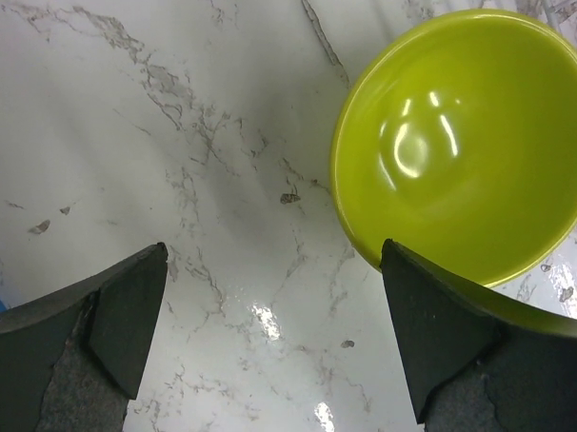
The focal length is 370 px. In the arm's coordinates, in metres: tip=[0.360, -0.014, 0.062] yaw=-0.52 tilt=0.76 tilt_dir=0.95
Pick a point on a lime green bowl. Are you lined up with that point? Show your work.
Lime green bowl: at (455, 146)
Spot straight below the gripper: (265, 227)
Offset right in the picture ≈ 0.095 m
Offset up in the picture ≈ 0.042 m
Picture right, in the arm's axes = (cos(yaw), sin(yaw)) = (cos(-0.52), sin(-0.52)) = (0.868, -0.497)
Picture up, in the arm's axes = (-sin(yaw), cos(yaw)) = (0.497, 0.868)
Move = offset right * picture right + offset up * picture up = 0.095 * (0.868, -0.497) + 0.042 * (0.497, 0.868) = (0.103, -0.011) m
Goal = tip + move = (0.360, -0.014) + (0.103, -0.011) = (0.463, -0.025) m
Length of the move = sqrt(0.103^2 + (-0.011)^2) = 0.104 m
Lined up (within 0.02 m)? 0.104 >= 0.02, so no
